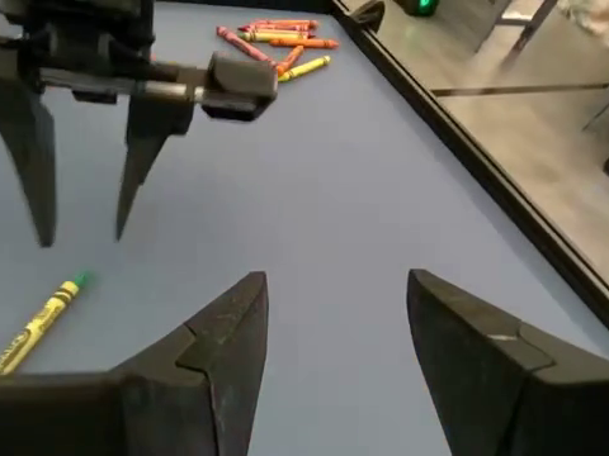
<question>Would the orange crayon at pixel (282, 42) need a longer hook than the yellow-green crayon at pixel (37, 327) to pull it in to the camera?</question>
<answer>yes</answer>
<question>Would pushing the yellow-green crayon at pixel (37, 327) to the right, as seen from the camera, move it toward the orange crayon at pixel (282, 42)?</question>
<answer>yes</answer>
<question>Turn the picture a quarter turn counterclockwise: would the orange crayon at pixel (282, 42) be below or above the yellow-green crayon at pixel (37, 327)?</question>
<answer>above</answer>
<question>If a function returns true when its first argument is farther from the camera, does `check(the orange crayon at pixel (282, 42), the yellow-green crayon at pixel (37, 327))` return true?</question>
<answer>yes</answer>
